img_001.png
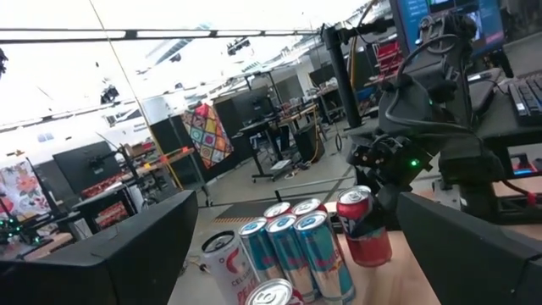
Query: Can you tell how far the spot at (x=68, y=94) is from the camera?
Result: The camera is 15 feet from the spot at (x=68, y=94).
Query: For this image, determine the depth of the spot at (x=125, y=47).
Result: 16 feet or so.
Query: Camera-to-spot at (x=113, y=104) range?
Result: Around 16 feet.
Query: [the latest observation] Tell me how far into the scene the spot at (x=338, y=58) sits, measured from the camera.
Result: About 3 feet.
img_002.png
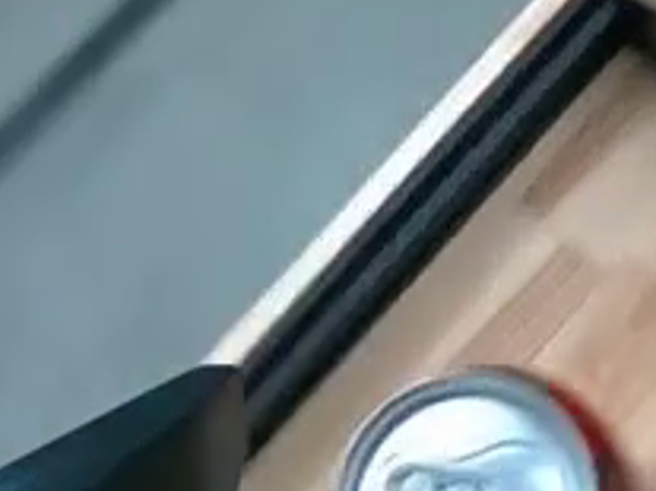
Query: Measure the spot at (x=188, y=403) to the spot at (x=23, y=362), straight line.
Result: ~5 feet
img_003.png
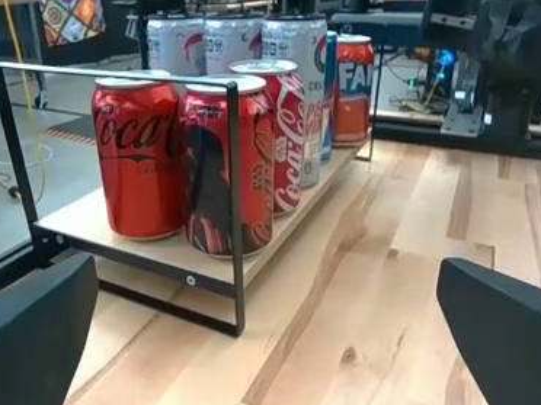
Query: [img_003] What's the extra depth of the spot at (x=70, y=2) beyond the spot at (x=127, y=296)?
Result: 16 feet, approximately.
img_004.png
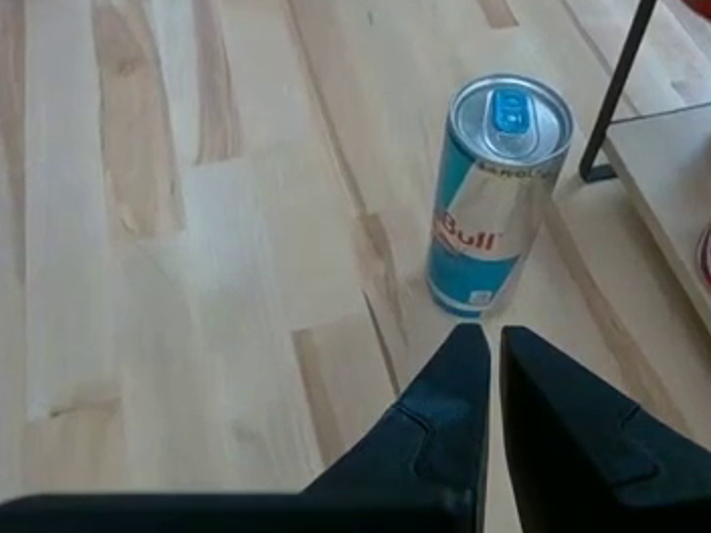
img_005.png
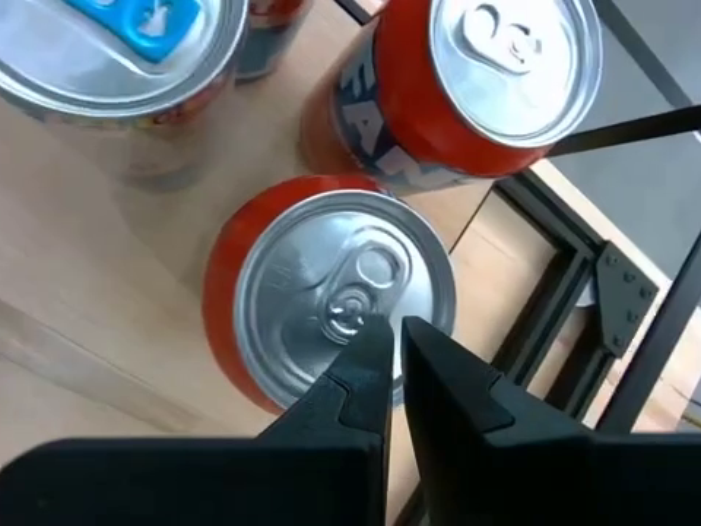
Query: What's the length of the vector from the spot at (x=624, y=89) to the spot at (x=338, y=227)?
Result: The distance is about 5 feet.
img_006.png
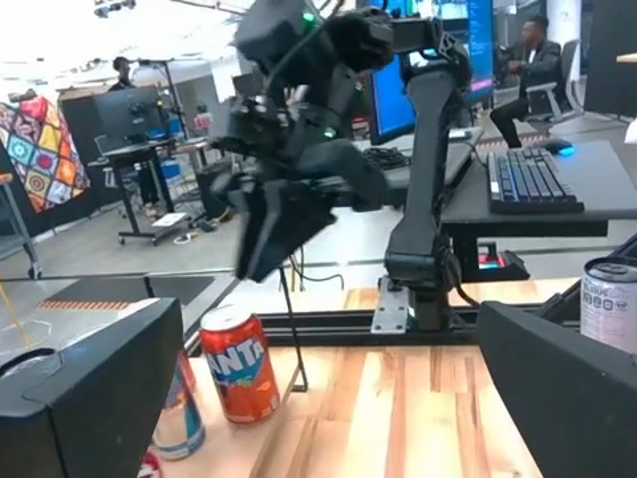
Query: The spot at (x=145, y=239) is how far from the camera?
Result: 14 feet, roughly.
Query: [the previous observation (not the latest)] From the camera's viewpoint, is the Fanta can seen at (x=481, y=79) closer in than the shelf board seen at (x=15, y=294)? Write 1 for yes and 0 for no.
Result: 1
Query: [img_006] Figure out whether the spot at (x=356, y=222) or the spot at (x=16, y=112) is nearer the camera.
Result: The spot at (x=356, y=222) is nearer the lens.
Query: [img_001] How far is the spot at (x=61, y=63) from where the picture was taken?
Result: 15 feet or so.
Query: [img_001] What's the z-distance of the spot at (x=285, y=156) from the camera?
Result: Depth: 16 feet.
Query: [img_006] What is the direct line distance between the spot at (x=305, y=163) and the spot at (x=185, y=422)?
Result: Estimated: 1 foot.
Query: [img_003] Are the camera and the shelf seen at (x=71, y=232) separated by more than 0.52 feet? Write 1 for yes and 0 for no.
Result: 1
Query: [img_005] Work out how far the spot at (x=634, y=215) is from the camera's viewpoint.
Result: 5 feet from the camera.
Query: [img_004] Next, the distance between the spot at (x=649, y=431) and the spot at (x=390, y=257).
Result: 1 foot
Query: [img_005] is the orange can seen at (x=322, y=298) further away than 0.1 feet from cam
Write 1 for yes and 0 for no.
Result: 1
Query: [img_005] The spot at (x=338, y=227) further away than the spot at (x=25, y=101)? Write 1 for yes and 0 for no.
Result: 1
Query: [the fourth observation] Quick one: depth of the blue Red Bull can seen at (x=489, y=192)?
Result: The blue Red Bull can seen at (x=489, y=192) sits about 1 foot away.
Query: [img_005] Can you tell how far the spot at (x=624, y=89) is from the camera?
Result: Looks like 5 feet.
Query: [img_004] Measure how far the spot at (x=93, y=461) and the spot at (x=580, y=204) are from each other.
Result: They're about 1 foot apart.
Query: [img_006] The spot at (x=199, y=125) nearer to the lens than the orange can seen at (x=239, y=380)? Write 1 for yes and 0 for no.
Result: 0
